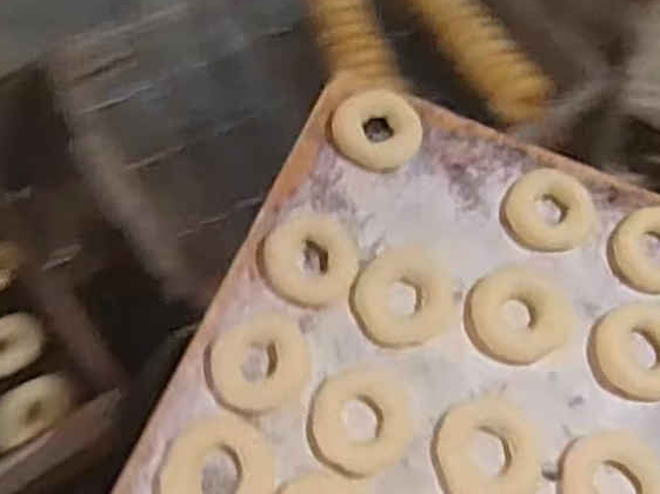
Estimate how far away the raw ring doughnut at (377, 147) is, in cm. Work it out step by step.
Edges: (329, 131), (423, 131)
Physical size ≈ 7.5 cm
Apparent size = 423 - 329 = 94 px
Focal length ≈ 840 px
Distance from the camera = focal length × physical size / apparent size = 840 × 7.5 / 94 = 67.0 cm
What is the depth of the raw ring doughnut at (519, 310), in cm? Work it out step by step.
Edges: (465, 316), (574, 316)
Physical size ≈ 8.0 cm
Apparent size = 574 - 465 = 109 px
Distance from the camera = focal length × physical size / apparent size = 840 × 8.0 / 109 = 61.7 cm
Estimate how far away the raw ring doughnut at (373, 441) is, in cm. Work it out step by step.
Edges: (307, 424), (414, 423)
Physical size ≈ 7.3 cm
Apparent size = √((414 - 307)² + (424 - 423)²) = 107 px
Distance from the camera = focal length × physical size / apparent size = 840 × 7.3 / 107 = 57.3 cm
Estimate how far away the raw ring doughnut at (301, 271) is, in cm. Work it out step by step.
Edges: (260, 259), (359, 259)
Physical size ≈ 7.3 cm
Apparent size = 359 - 260 = 99 px
Distance from the camera = focal length × physical size / apparent size = 840 × 7.3 / 99 = 61.9 cm
